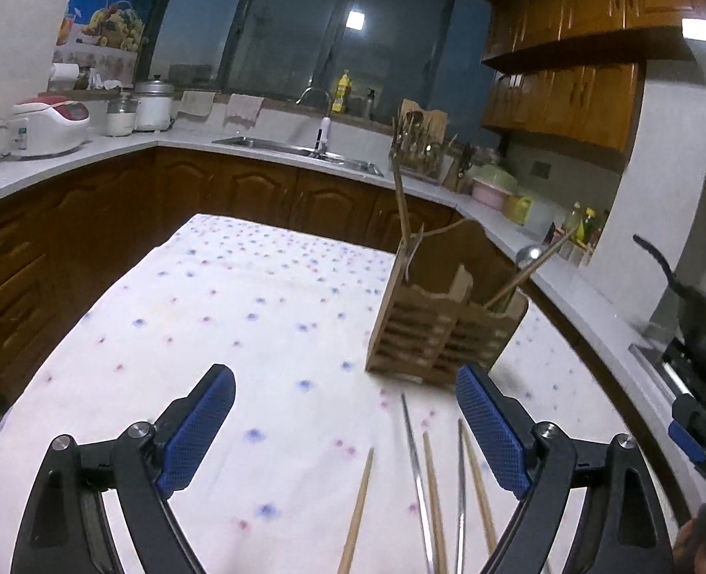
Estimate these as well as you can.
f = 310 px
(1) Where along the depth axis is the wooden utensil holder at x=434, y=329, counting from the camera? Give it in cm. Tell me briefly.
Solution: About 31 cm from the camera.
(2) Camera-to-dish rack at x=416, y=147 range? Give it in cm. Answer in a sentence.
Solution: The depth is 153 cm.
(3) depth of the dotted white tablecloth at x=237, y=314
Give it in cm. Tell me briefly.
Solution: Approximately 37 cm.
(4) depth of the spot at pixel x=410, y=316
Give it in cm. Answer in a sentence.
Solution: I'd say 31 cm.
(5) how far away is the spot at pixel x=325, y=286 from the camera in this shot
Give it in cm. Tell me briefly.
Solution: Estimated at 49 cm.
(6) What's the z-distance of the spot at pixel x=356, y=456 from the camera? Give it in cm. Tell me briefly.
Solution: 25 cm, roughly.
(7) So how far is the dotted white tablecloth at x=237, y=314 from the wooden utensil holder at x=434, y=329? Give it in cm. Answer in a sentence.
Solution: My estimate is 23 cm.
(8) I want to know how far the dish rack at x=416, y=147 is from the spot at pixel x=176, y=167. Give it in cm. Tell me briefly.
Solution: approx 122 cm
